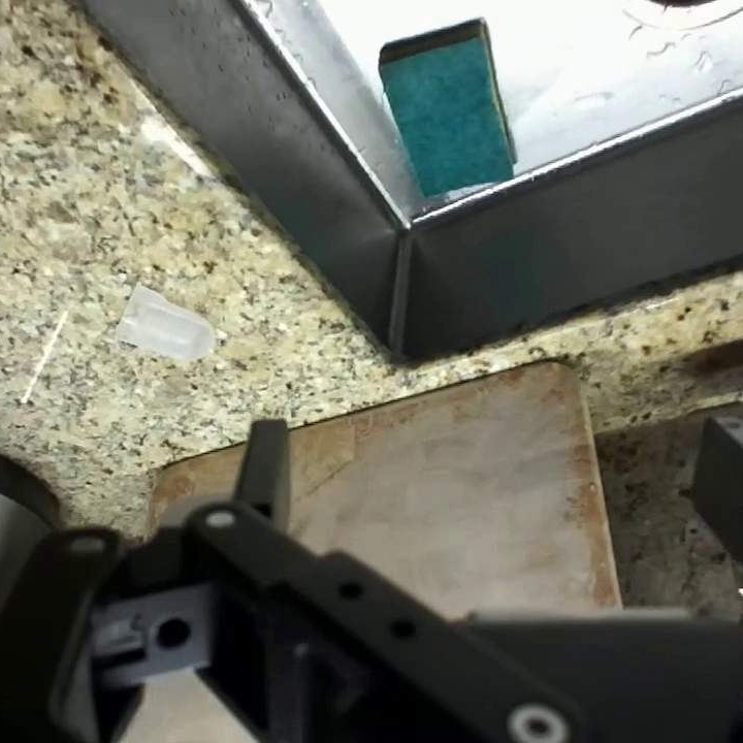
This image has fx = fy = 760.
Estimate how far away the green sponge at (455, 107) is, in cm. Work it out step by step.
Actual span ≈ 7.1 cm
Edge pixels: (395, 121), (499, 98)
Apparent span = sqrt((499 - 395)^2 + (121 - 98)^2) = 107 px
Distance from the camera = focal length * actual span / apparent span = 760 * 7.1 / 107 = 50.4 cm
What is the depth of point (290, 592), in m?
0.091
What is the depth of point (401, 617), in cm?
8.7
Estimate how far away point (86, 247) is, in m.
0.467
